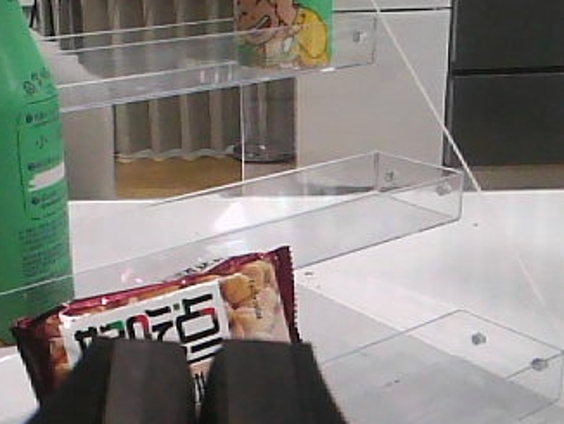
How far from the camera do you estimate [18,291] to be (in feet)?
1.205

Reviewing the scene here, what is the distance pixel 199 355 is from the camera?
380 millimetres

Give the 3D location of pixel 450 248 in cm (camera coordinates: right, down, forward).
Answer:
(15.2, 3.3, 79.1)

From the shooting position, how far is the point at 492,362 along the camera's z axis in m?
0.578

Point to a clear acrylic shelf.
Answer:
(165,57)

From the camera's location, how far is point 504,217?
0.867 meters

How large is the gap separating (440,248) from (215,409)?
2.333ft

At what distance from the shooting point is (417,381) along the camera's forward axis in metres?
0.555

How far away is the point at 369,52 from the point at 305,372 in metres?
0.498

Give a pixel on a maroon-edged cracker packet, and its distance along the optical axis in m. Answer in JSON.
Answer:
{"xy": [165, 324], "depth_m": 0.371}

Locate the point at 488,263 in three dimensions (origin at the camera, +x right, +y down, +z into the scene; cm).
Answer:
(17.7, 4.5, 75.3)

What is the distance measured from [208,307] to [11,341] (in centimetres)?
9.0

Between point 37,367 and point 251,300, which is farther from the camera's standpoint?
point 251,300

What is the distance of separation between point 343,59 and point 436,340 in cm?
20.6

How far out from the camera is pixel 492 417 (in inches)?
20.23

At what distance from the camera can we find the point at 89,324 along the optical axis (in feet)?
1.151

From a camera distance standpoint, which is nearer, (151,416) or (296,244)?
(151,416)

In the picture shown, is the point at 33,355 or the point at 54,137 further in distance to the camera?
the point at 54,137

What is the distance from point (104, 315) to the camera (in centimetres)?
35.6
